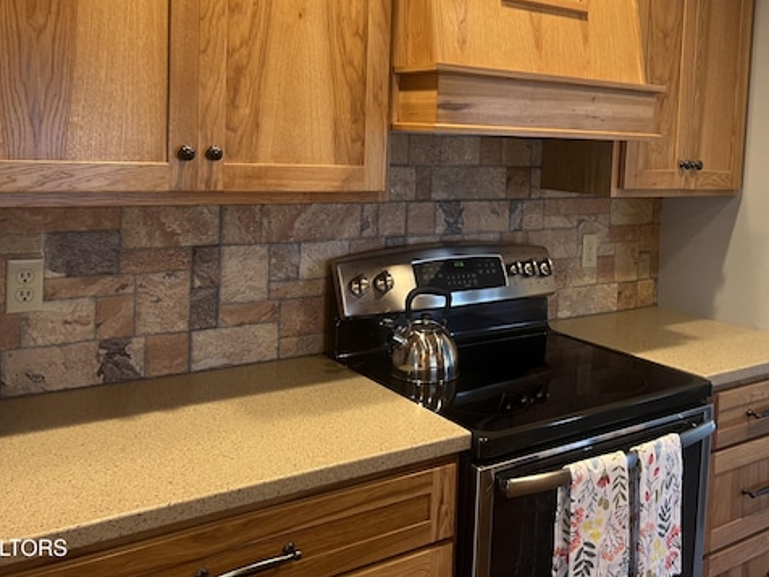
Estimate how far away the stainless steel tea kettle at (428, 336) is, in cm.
186.5
